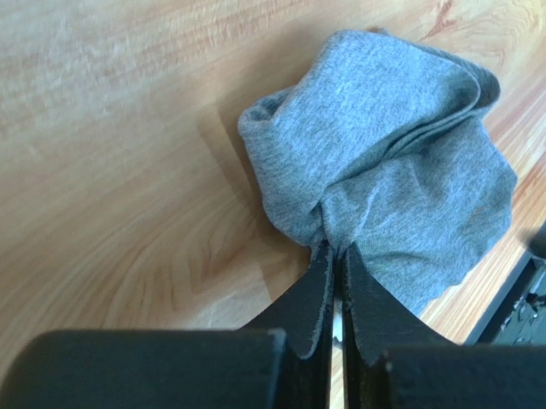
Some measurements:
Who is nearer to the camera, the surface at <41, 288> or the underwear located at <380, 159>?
the surface at <41, 288>
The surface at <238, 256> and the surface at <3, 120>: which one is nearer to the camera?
the surface at <3, 120>
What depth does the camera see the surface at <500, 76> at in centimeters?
22.9 centimetres
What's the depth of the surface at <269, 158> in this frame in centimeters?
11.8 centimetres
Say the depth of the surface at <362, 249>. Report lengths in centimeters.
14.3 centimetres
